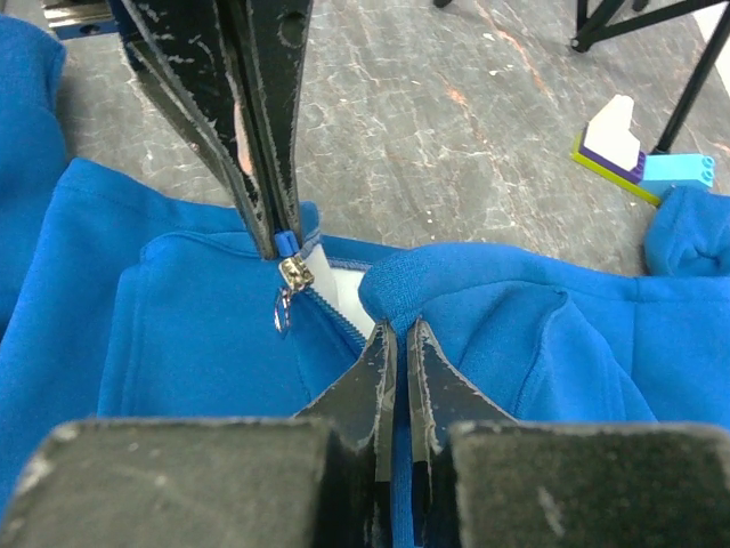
The spot at pixel (634, 248) lies at roughly 411 millimeters from the camera.
The spot at pixel (100, 322) is at a depth of 264 millimeters.
The distance between the lens and the spot at pixel (561, 338) is 249 millimeters.
As for the spot at pixel (120, 239) and the spot at pixel (537, 348), the farther away is the spot at pixel (120, 239).
The camera sees the spot at pixel (516, 217) at a depth of 393 millimeters.
The distance separating the spot at pixel (100, 322) and the spot at pixel (561, 338) is roughly 238 millimeters.
